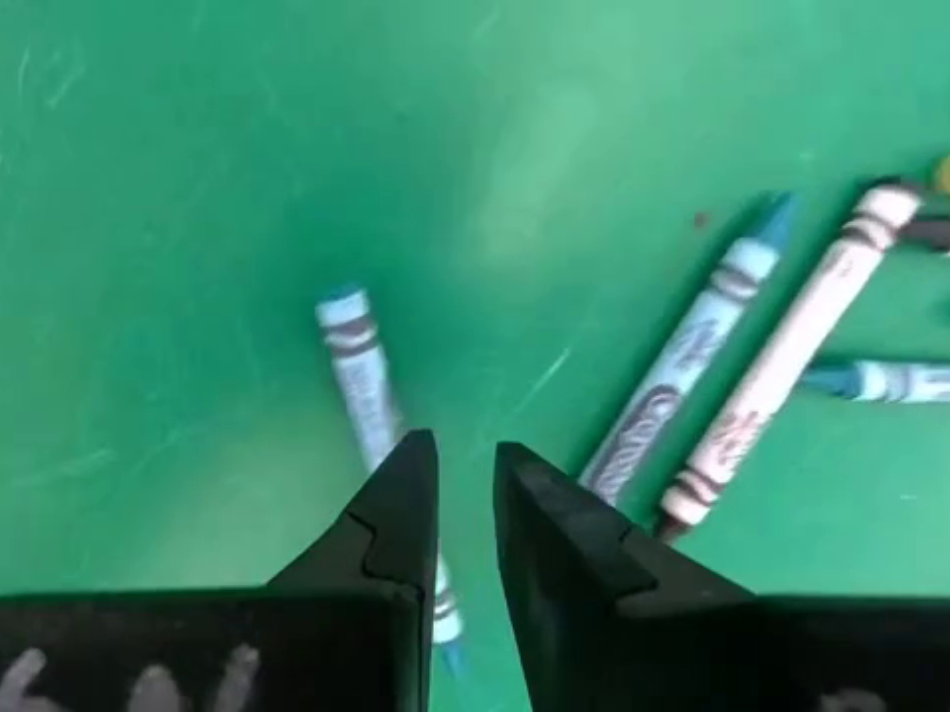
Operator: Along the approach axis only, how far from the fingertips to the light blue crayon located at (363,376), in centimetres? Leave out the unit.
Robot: 1
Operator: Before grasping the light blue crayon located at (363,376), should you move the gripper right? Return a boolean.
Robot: False
